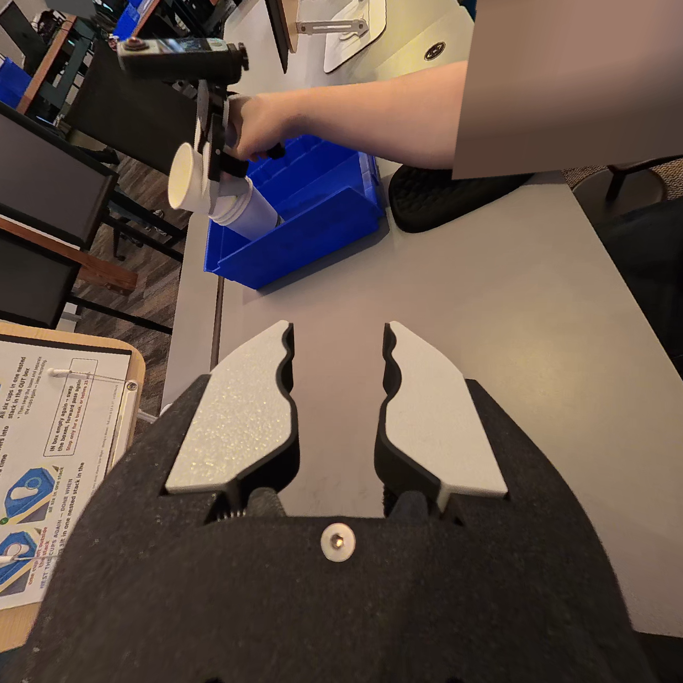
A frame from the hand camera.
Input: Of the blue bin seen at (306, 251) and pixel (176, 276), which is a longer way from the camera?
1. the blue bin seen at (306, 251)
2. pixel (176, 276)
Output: 2
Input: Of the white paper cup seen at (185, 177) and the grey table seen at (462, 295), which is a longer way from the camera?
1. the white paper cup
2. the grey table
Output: 1
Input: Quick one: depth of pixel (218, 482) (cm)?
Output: 6 centimetres
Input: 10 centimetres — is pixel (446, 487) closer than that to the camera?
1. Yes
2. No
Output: 1
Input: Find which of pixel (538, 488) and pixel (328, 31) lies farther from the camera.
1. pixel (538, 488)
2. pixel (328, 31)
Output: 2
